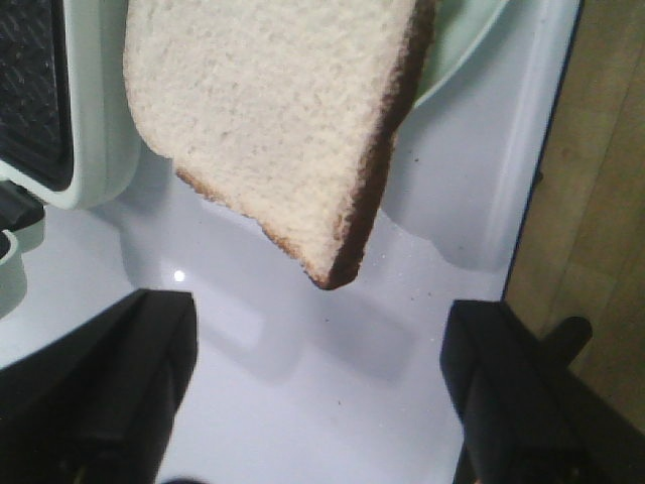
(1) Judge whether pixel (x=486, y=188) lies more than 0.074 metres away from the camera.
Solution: Yes.
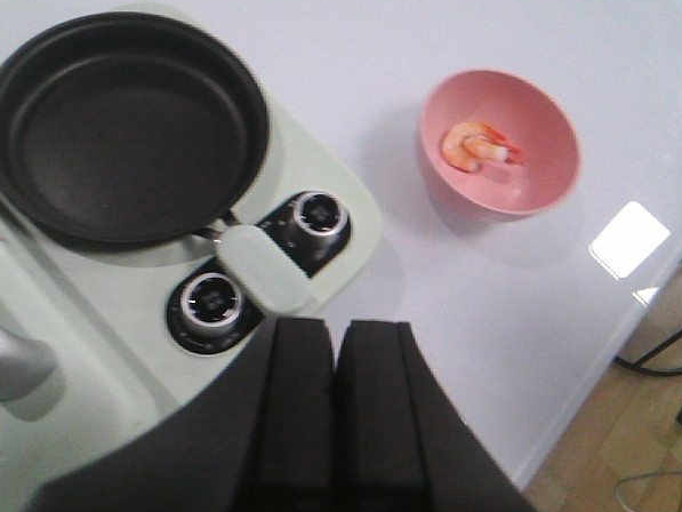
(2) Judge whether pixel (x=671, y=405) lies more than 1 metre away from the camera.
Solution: Yes.
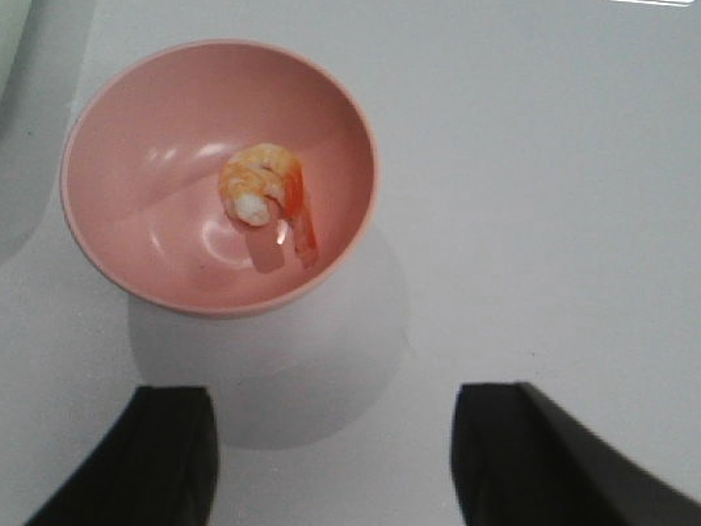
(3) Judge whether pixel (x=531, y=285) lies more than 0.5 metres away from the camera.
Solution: No.
